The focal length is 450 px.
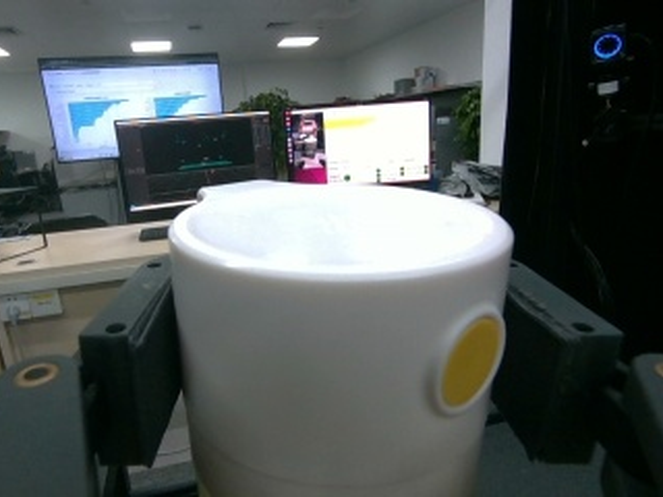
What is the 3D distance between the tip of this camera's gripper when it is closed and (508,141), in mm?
1246

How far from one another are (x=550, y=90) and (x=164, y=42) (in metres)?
4.851

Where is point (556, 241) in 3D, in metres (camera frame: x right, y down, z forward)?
(0.596, -0.019, 1.255)

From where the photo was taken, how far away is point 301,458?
6.1 cm

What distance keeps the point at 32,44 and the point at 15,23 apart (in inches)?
17.03

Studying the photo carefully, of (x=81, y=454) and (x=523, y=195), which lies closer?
(x=81, y=454)

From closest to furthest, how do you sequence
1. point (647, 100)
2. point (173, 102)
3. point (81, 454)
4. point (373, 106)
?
1. point (81, 454)
2. point (647, 100)
3. point (373, 106)
4. point (173, 102)

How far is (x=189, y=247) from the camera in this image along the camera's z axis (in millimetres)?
64

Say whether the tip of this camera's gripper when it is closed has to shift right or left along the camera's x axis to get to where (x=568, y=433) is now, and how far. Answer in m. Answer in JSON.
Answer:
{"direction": "right", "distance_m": 0.038}

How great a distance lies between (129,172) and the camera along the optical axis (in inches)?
67.86

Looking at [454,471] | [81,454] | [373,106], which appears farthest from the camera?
[373,106]

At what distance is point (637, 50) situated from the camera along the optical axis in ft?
3.529

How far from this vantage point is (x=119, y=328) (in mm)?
68

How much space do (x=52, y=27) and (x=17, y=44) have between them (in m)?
0.513

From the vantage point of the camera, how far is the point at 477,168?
188.4cm

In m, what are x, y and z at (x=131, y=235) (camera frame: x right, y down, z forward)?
(-0.761, -0.051, 1.643)

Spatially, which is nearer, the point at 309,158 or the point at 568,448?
the point at 568,448

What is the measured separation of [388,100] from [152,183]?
1045 millimetres

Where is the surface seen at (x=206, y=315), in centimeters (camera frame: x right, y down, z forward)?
(-1.8, 1.0, 6.3)

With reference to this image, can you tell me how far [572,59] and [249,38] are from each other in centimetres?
484.4

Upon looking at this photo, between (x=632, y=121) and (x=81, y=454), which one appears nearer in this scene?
(x=81, y=454)

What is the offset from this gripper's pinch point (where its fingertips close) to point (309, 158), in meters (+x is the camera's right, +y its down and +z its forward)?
(-0.099, -0.401, 1.854)

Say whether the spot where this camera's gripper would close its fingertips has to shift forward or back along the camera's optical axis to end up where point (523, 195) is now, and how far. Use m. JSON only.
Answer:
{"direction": "forward", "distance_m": 1.168}

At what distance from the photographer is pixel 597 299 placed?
4.133 feet

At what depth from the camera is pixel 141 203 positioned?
175.3 centimetres

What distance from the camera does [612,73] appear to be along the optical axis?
110.9cm
